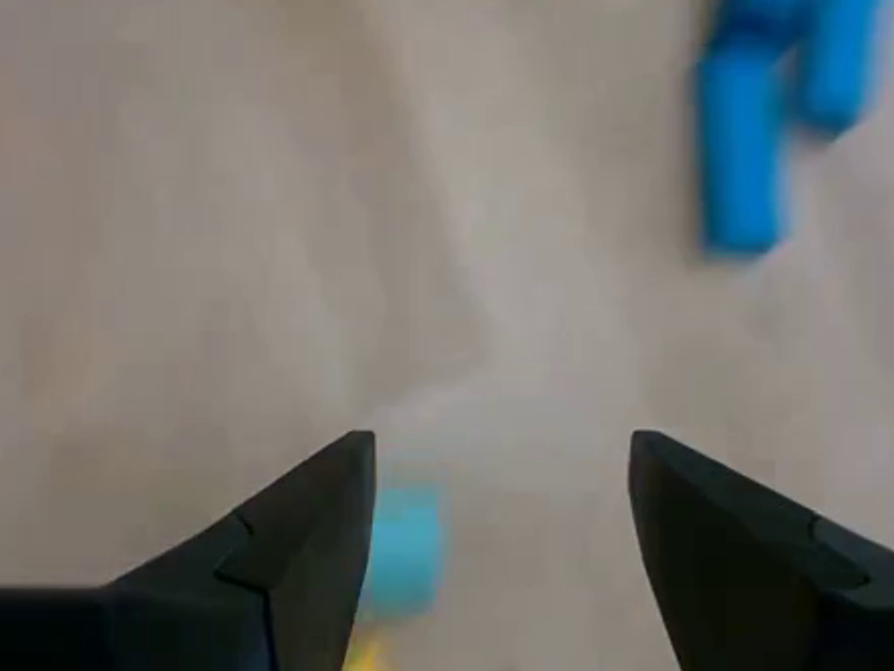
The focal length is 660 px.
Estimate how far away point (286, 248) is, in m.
0.210
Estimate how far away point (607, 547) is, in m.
0.211
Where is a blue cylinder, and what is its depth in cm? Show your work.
Pixel: (739, 87)
Opposite edges: (699, 148), (779, 146)
Size in pixels = √((779 - 699)² + (148 - 146)²) = 80 px
Physical size ≈ 2.9 cm
Depth = focal length × physical size / size in pixels = 660 × 2.9 / 80 = 23.9 cm
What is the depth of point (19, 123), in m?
0.202
